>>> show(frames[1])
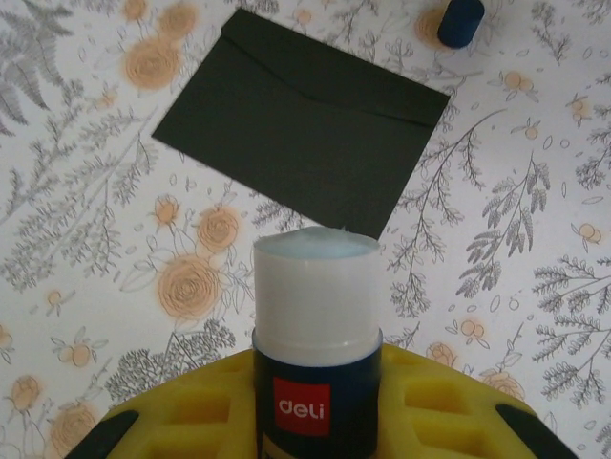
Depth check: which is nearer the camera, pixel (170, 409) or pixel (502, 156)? Pixel (170, 409), I think.
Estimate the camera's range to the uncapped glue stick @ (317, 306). The uncapped glue stick @ (317, 306) sits about 2.4 inches away.
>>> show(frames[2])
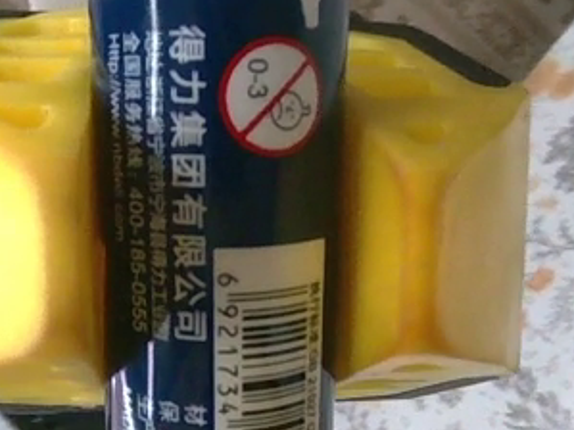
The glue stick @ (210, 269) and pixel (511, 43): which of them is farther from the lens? Pixel (511, 43), I'd say.
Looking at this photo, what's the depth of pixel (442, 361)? It's 2.7 inches away.
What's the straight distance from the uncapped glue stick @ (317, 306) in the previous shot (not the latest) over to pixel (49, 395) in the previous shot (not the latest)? Looks like 9.8 inches.
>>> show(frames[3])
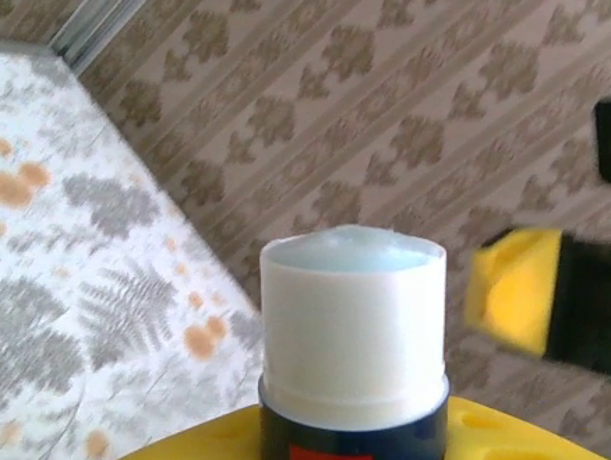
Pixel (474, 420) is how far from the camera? Its depth is about 3.2 inches.
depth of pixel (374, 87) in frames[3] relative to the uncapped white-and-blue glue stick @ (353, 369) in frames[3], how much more I'd say 24.2 inches.
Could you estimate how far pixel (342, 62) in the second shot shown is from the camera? Pixel (342, 62) in the second shot shown sits about 2.8 inches away.
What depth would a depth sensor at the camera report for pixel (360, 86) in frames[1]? I'd say 10.5 inches.
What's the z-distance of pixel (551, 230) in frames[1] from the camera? 9.3 inches or so.
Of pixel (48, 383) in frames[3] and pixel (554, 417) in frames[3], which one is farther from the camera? Pixel (554, 417) in frames[3] lies farther out.
